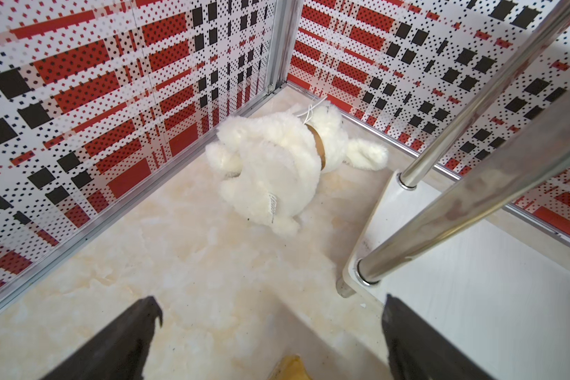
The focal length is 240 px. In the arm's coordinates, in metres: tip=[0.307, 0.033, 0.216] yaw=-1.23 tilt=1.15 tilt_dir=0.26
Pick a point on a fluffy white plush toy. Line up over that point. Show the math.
Fluffy white plush toy: pixel (273, 153)
Spot straight below the gripper: (234, 353)
Offset right in the image ≈ 0.025 m
Offset up in the image ≈ 0.173 m
Image right, in the arm's axes = (cos(yaw), sin(yaw)) = (cos(-1.23), sin(-1.23)) = (0.334, -0.942)
Image up, in the arm's axes = (-sin(yaw), cos(yaw)) = (0.942, 0.334)
Move = offset right × image right + offset up × image up = 0.025 × (0.334, -0.942) + 0.173 × (0.942, 0.334) = (0.171, 0.034) m
New position = tip + move = (0.307, 0.033) + (0.171, 0.034) = (0.478, 0.067) m
Distance to move = √(0.171² + 0.034²) = 0.174 m
Lined up to begin with (within 0.02 m)? 0.174 ≥ 0.02, so no
